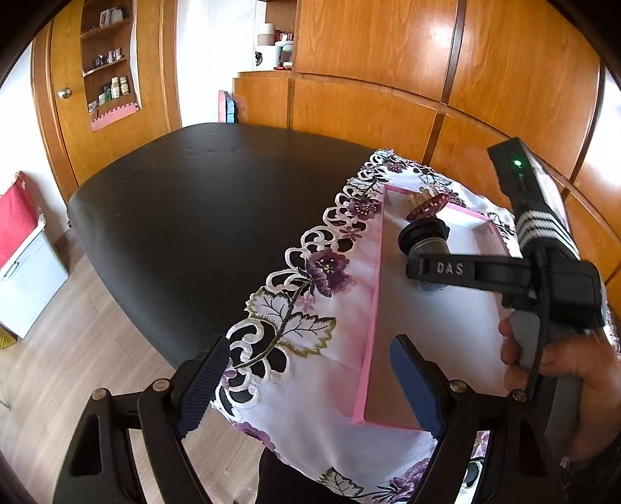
Relative to the camera, the spot at pixel 466,346 sits at a depth of eighteen centimetres.
The nearer to the camera, of the spot at pixel 388,418 and the spot at pixel 261,235, is the spot at pixel 388,418.
From the viewpoint of this photo, the spot at pixel 408,306 is twenty-one centimetres away.
Of the spot at pixel 122,356 and the spot at pixel 337,80, the camera is closer to the spot at pixel 337,80.
